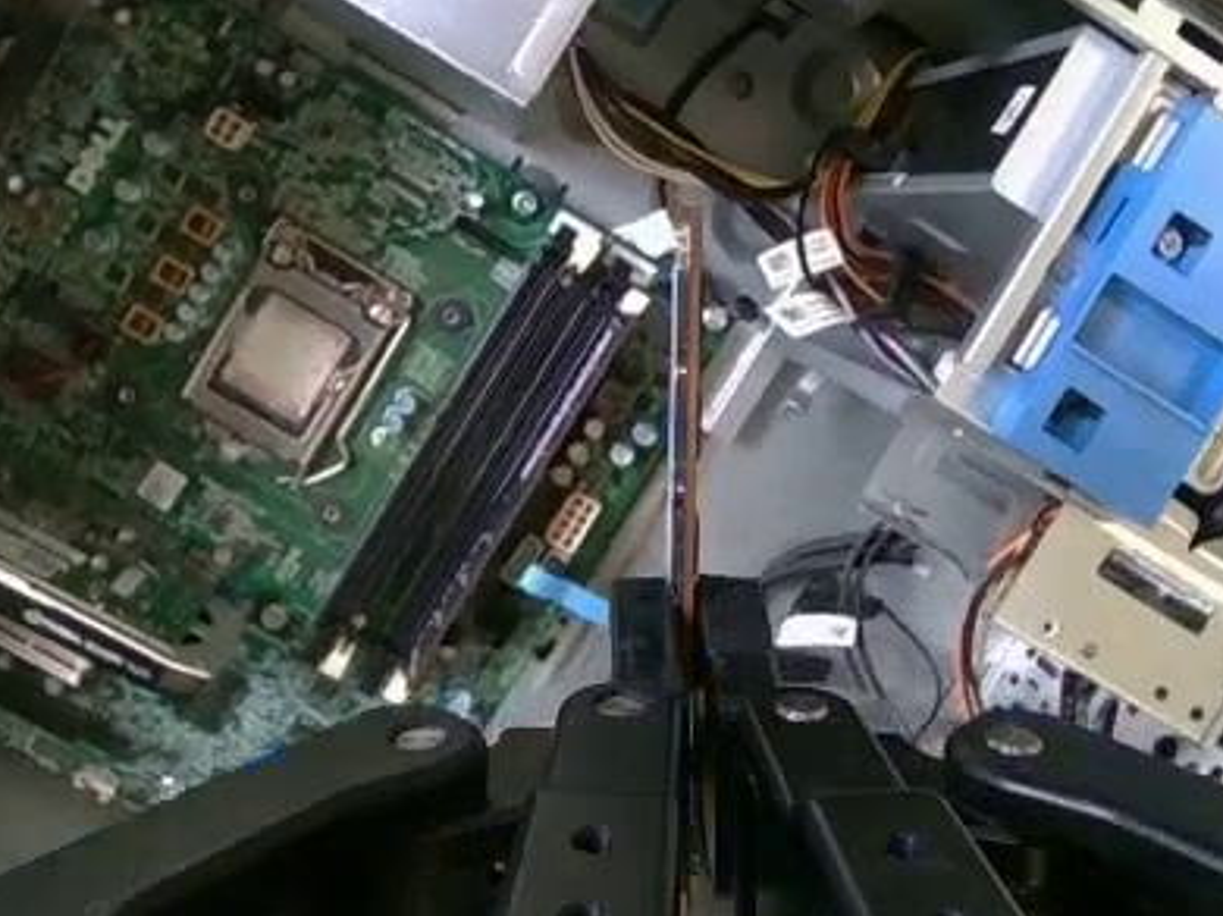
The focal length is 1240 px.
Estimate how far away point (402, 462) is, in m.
0.401
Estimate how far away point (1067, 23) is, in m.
0.276
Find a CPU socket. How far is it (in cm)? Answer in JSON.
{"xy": [312, 334], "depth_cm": 39.2}
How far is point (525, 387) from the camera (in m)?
0.396
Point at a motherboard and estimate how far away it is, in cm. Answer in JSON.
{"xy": [199, 462], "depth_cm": 39.8}
